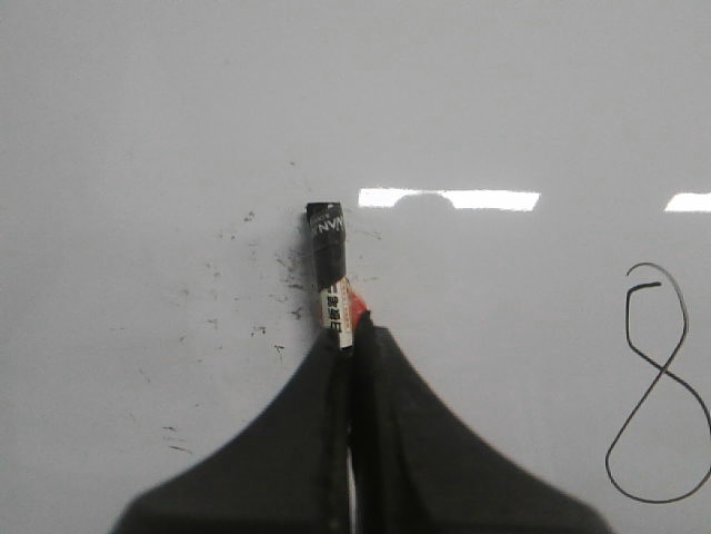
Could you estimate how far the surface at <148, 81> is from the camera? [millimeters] approximately 322 mm
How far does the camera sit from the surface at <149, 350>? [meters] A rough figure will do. approximately 0.33 m
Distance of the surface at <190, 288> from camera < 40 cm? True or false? true
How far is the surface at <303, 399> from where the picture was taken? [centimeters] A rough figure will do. approximately 9 cm
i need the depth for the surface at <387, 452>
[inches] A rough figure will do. approximately 3 in
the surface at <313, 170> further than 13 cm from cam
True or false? true
